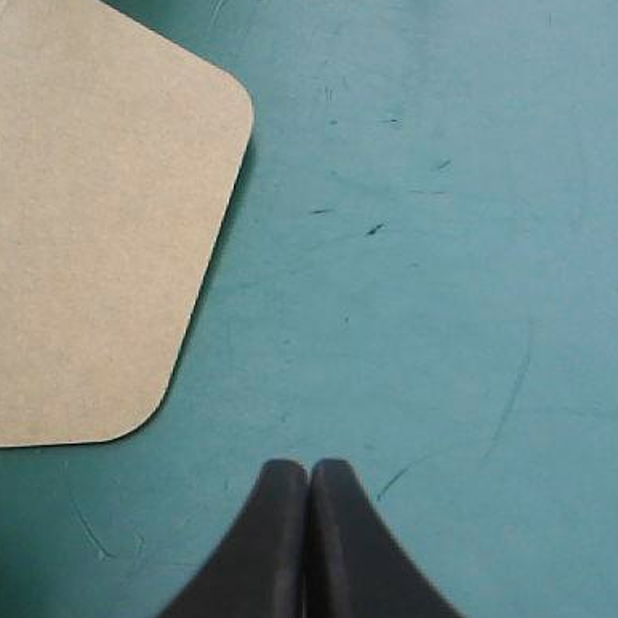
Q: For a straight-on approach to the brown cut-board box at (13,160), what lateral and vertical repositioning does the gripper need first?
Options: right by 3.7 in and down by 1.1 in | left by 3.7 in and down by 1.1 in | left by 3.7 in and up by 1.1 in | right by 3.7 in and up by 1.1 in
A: left by 3.7 in and up by 1.1 in
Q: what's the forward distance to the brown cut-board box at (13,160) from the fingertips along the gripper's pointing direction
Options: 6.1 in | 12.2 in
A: 6.1 in
